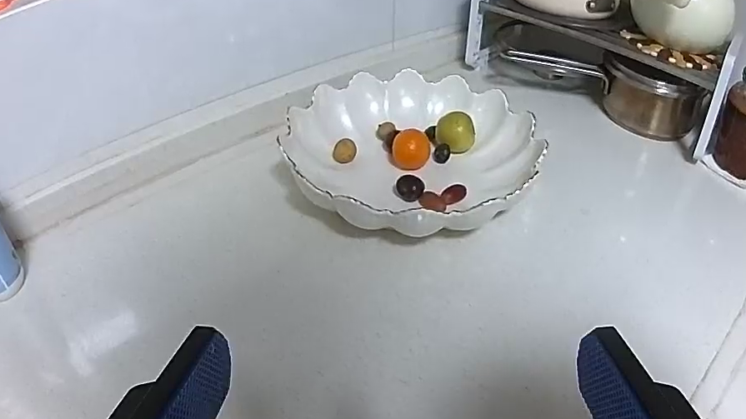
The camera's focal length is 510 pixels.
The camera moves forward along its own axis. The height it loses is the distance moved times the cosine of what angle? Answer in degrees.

50°

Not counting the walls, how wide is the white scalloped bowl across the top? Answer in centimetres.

26.5 cm

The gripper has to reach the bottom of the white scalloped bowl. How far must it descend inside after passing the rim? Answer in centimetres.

5.8 cm

